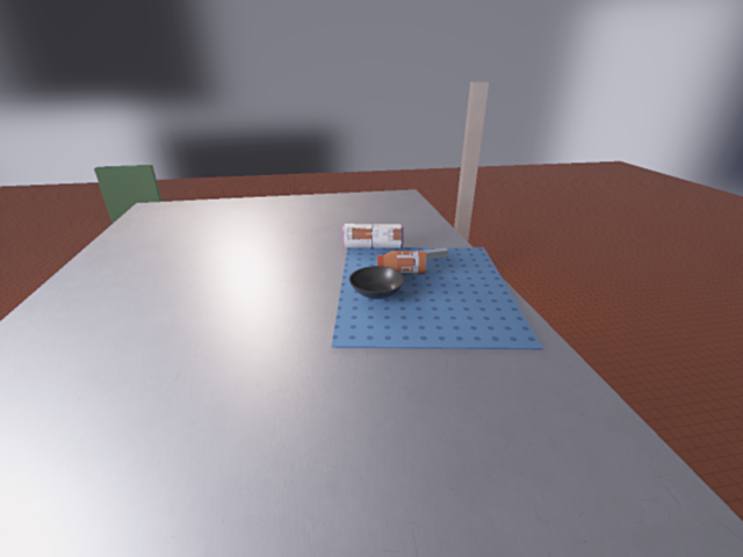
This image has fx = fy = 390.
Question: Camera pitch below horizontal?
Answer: Approximately 29 degrees

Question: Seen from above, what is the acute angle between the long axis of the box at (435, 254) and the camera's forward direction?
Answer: Approximately 75 degrees

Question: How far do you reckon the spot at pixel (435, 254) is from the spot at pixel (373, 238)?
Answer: Approximately 13.9 centimeters

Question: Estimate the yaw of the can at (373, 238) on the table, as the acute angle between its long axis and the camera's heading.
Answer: Approximately 89 degrees

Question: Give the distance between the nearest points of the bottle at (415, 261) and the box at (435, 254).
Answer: Approximately 3.3 centimeters

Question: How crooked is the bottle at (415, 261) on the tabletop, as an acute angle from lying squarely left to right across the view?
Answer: Approximately 0 degrees

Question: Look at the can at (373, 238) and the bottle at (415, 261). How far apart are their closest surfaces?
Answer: Approximately 7.4 centimeters

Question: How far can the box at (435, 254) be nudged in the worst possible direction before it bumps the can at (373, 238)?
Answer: Approximately 4.6 centimeters

